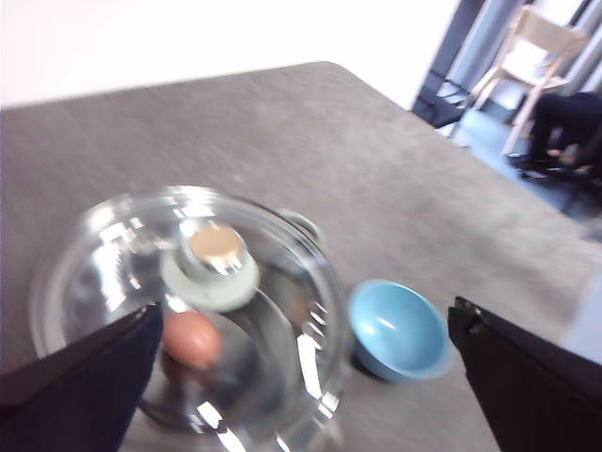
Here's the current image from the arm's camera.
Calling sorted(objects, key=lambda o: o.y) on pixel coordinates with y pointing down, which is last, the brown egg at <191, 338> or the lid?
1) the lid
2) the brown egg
2
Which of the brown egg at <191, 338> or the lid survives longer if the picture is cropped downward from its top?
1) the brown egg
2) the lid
1
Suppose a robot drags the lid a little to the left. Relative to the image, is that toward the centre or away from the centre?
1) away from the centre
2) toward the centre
1
